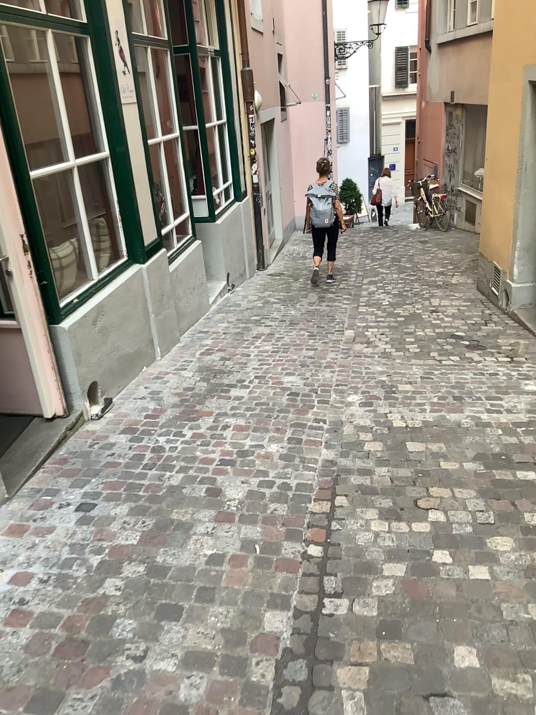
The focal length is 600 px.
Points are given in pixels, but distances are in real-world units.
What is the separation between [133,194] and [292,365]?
175 centimetres

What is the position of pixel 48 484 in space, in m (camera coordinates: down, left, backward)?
(0.62, 1.07, -2.95)

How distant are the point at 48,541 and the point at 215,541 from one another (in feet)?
2.27

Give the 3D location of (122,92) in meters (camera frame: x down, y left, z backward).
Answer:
(-1.89, 1.04, -4.28)

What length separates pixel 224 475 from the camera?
3041 millimetres

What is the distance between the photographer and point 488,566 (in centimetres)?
228

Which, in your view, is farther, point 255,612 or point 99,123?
point 99,123

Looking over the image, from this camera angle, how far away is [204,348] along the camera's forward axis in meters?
4.99

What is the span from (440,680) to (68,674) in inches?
44.1

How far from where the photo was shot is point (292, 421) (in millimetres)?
3652

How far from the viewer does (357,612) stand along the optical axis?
6.86 feet

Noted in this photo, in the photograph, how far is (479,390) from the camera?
402 centimetres

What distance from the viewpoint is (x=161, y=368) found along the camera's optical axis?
15.0 ft

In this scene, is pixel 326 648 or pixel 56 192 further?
pixel 56 192

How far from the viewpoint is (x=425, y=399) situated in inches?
154

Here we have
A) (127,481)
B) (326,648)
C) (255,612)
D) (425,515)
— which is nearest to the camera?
(326,648)

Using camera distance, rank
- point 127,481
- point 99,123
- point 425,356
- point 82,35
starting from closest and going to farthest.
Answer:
point 127,481 → point 82,35 → point 99,123 → point 425,356

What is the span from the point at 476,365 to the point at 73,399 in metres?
2.86

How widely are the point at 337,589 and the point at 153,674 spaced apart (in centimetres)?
71

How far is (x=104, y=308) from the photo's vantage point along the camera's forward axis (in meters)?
3.82

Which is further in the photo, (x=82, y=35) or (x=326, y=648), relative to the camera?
(x=82, y=35)

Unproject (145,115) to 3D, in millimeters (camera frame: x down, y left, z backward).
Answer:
(-1821, 927, -4517)

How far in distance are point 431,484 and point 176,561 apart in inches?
49.5
